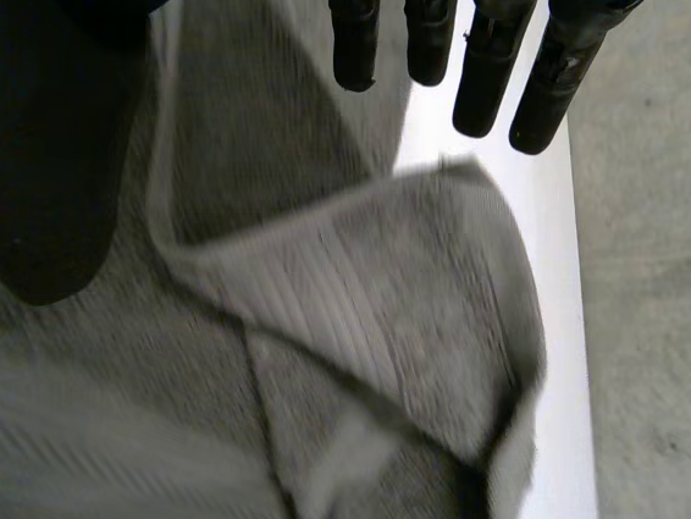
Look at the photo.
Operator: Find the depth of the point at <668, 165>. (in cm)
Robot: 59.3cm
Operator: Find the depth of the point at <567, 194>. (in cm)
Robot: 63.6cm
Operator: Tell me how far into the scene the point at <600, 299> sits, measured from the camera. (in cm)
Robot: 59.9cm
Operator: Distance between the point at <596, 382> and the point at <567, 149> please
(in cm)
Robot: 31.4cm
